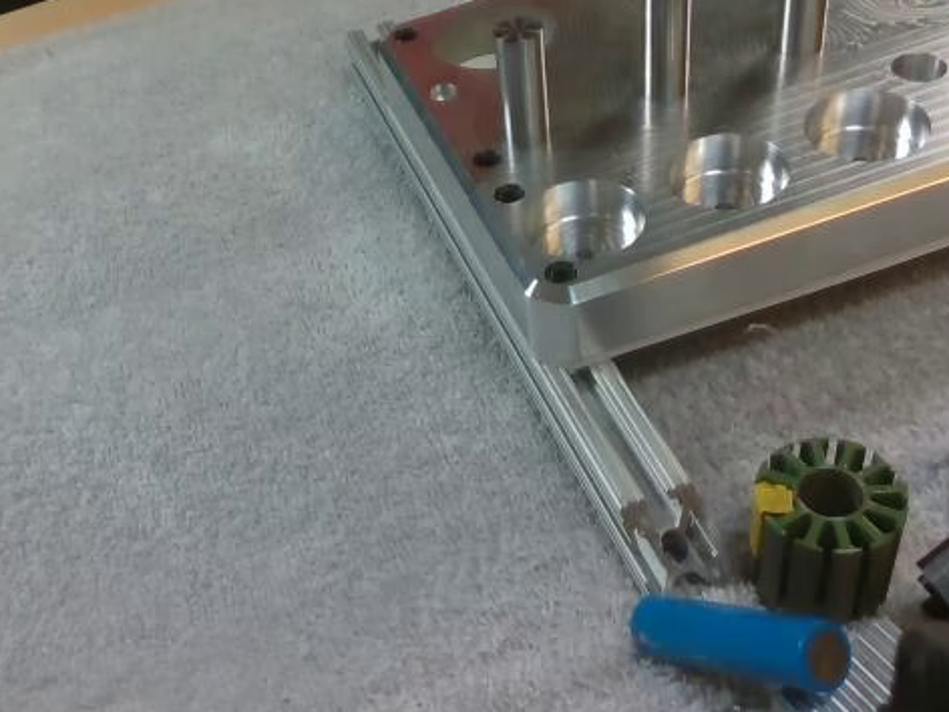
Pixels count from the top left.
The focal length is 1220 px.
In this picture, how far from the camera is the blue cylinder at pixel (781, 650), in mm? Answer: approx. 297 millimeters
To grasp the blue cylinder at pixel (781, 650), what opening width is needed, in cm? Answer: approx. 1.7 centimeters
